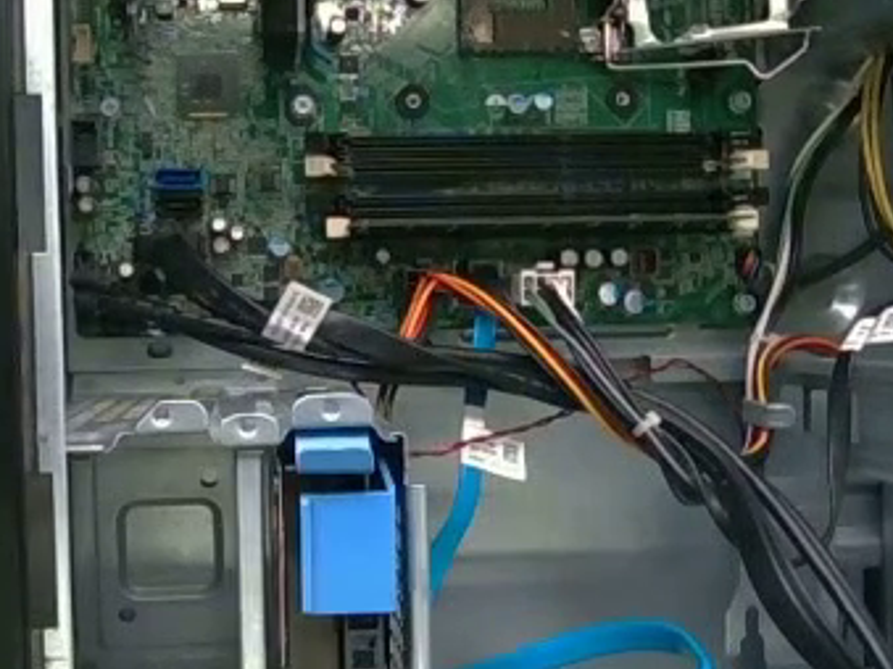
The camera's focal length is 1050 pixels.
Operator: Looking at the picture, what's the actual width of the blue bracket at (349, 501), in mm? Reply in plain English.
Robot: Close to 21 millimeters.
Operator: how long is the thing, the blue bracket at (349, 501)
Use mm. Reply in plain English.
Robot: About 40 millimeters, I think.
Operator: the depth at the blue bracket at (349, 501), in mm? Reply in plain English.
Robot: Maybe 225 millimeters.
